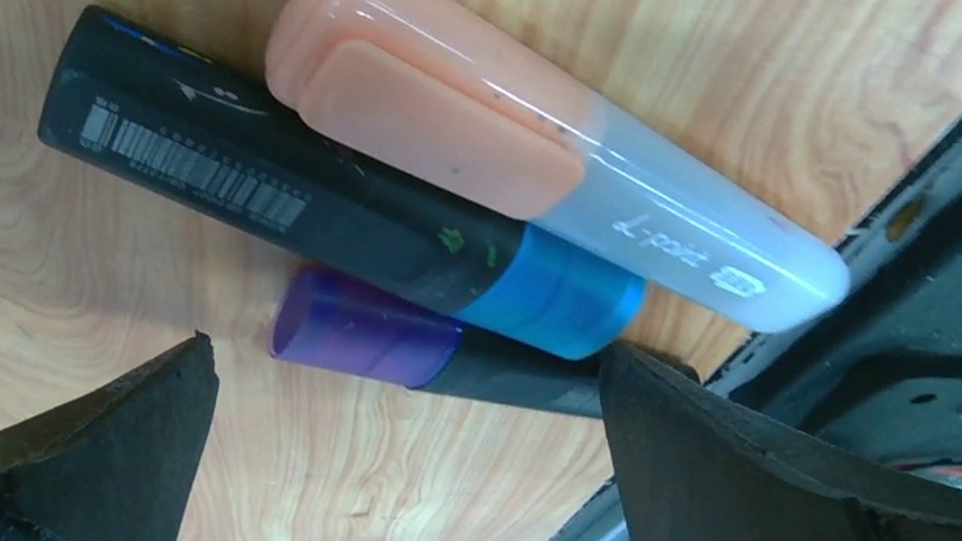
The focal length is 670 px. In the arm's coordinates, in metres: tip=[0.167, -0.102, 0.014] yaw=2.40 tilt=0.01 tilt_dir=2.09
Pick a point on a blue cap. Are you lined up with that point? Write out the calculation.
Blue cap: at (555, 289)
Spot straight below the gripper: (406, 352)
Gap right in the picture ~ 0.026 m
Gap up in the picture ~ 0.032 m
Picture right, in the arm's axes = (cos(yaw), sin(yaw)) = (cos(2.40), sin(2.40)) = (-0.737, 0.675)
Picture up, in the arm's axes = (-sin(yaw), cos(yaw)) = (-0.675, -0.737)
Move = gap right * picture right + gap up * picture up = 0.026 * (-0.737, 0.675) + 0.032 * (-0.675, -0.737) = (-0.041, -0.006) m
New position = tip + move = (0.167, -0.102) + (-0.041, -0.006) = (0.126, -0.108) m
Length of the move = sqrt((-0.041)**2 + (-0.006)**2) = 0.041 m
Lined up (within 0.02 m)? 0.041 >= 0.02, so no
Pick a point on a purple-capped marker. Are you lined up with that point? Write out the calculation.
Purple-capped marker: at (364, 335)
Spot straight below the gripper: (406, 352)
Gap right in the picture ~ -0.009 m
Gap up in the picture ~ 0.017 m
Picture right, in the arm's axes = (cos(yaw), sin(yaw)) = (cos(2.40), sin(2.40)) = (-0.737, 0.675)
Picture up, in the arm's axes = (-sin(yaw), cos(yaw)) = (-0.675, -0.737)
Move = gap right * picture right + gap up * picture up = -0.009 * (-0.737, 0.675) + 0.017 * (-0.675, -0.737) = (-0.005, -0.019) m
New position = tip + move = (0.167, -0.102) + (-0.005, -0.019) = (0.162, -0.121) m
Length of the move = sqrt((-0.005)**2 + (-0.019)**2) = 0.01965 m
Lined up (within 0.02 m)? 0.01965 < 0.02, so yes
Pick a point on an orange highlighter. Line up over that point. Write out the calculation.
Orange highlighter: at (550, 151)
Spot straight below the gripper: (406, 352)
Gap right in the picture ~ 0.019 m
Gap up in the picture ~ 0.066 m
Picture right, in the arm's axes = (cos(yaw), sin(yaw)) = (cos(2.40), sin(2.40)) = (-0.737, 0.675)
Picture up, in the arm's axes = (-sin(yaw), cos(yaw)) = (-0.675, -0.737)
Move = gap right * picture right + gap up * picture up = 0.019 * (-0.737, 0.675) + 0.066 * (-0.675, -0.737) = (-0.059, -0.036) m
New position = tip + move = (0.167, -0.102) + (-0.059, -0.036) = (0.108, -0.138) m
Length of the move = sqrt((-0.059)**2 + (-0.036)**2) = 0.069 m
Lined up before moving (within 0.02 m)? 0.069 >= 0.02, so no
